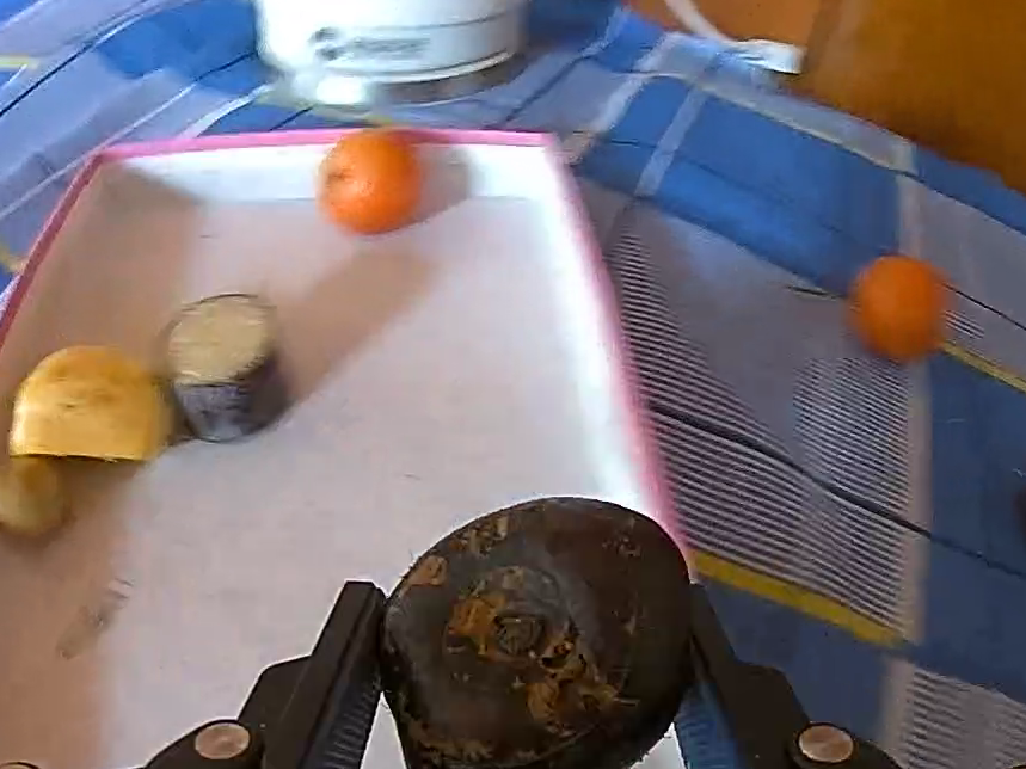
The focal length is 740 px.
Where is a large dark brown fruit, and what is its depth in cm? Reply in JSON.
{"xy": [539, 648], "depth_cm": 9.5}
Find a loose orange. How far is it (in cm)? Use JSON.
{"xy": [898, 306], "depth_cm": 25.0}
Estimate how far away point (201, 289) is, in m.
0.238
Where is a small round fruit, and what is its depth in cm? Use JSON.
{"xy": [24, 496], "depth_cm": 15.7}
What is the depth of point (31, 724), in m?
0.137
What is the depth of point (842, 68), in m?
0.429
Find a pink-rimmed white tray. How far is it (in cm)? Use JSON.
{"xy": [407, 410], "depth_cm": 21.4}
